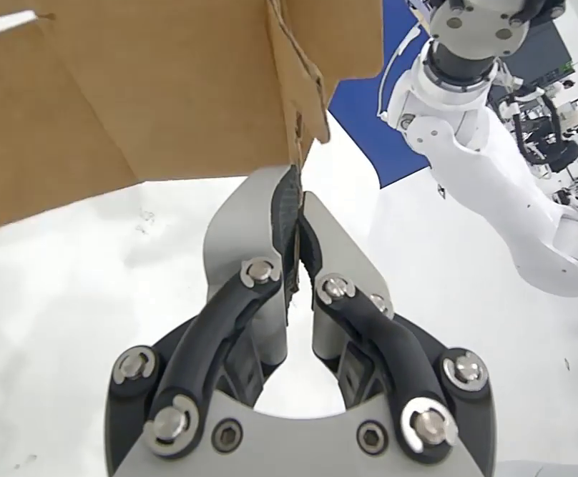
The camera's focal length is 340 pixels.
camera distance: the spot at (400, 100) less than the spot at (425, 444)?
A) Yes
B) No
=> B
camera distance: the spot at (306, 392) less than the spot at (307, 187)?
A) Yes
B) No
=> A
camera distance: the spot at (407, 19) less than the spot at (516, 171)?
A) Yes
B) No
=> B
What's the range from the camera to the spot at (93, 437)?
A) 26 centimeters
B) 6 centimeters
C) 13 centimeters
=> A
Determine the distance from the spot at (306, 392) to the spot at (307, 187).
A) 15 centimeters
B) 8 centimeters
C) 27 centimeters
D) 49 centimeters
=> C
